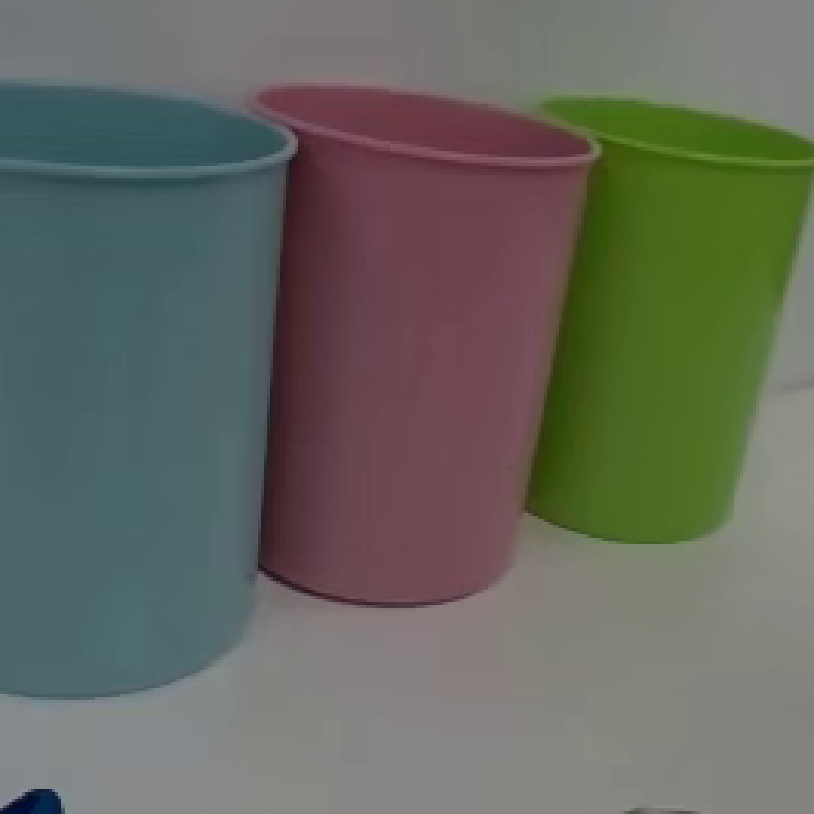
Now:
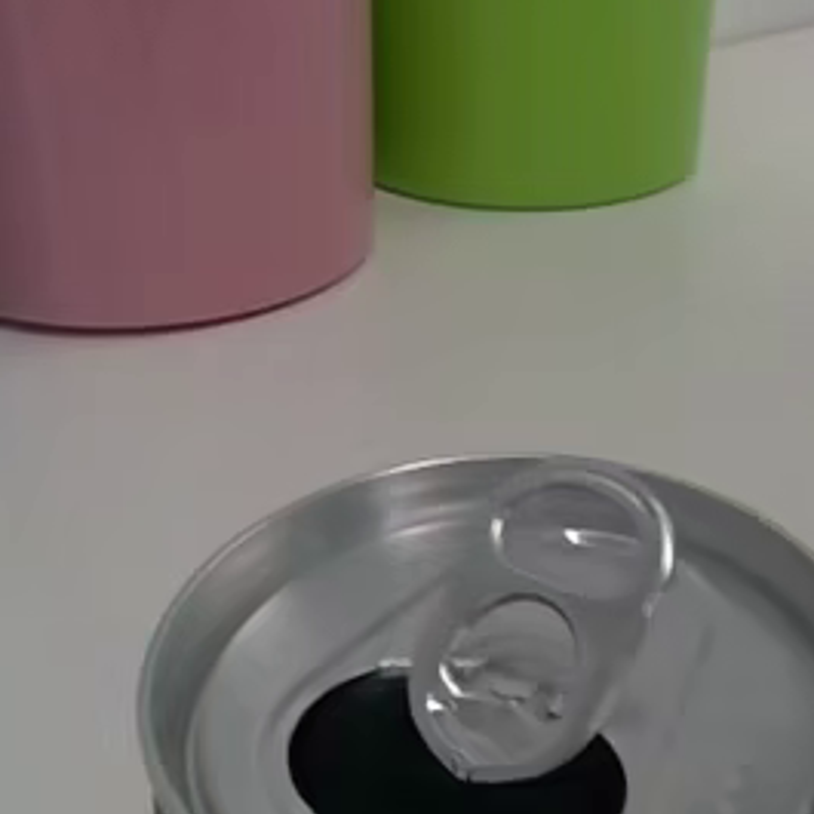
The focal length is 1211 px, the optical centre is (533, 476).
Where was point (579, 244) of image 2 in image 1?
[646, 571]
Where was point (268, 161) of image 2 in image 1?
[471, 516]
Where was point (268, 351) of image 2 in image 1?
[454, 630]
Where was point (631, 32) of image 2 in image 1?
[698, 440]
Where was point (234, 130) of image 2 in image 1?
[457, 500]
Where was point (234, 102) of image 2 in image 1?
[460, 485]
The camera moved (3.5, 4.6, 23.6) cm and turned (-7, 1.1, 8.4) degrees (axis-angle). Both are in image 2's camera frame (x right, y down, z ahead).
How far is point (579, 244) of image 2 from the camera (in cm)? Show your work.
Match in image 1: (646, 571)
Lens distortion: small
Corrected for the turn = (646, 571) rotated by (7, -1.1, -8.4) degrees = (624, 408)
Disparity in y = 408 - 244 = 164 px
Pixels from centre = 408 - 476 = -68 px
Depth = (focal length * move down - pixels from centre * move ahead) / disparity = (1211 * 4.6 - (-68) * 23.6) / 164 = (5570.6 - (-1604.8)) / 164 = 7175.4 / 164 = 43.8 cm
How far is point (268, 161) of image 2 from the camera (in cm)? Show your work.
Match in image 1: (471, 516)
Lens distortion: small
Corrected for the turn = (471, 516) rotated by (7, -1.1, -8.4) degrees = (443, 379)
Disparity in y = 379 - 161 = 218 px
Pixels from centre = 379 - 476 = -97 px
Depth = (focal length * move down - pixels from centre * move ahead) / disparity = (1211 * 4.6 - (-97) * 23.6) / 218 = (5570.6 - (-2289.2)) / 218 = 7859.8 / 218 = 36.1 cm
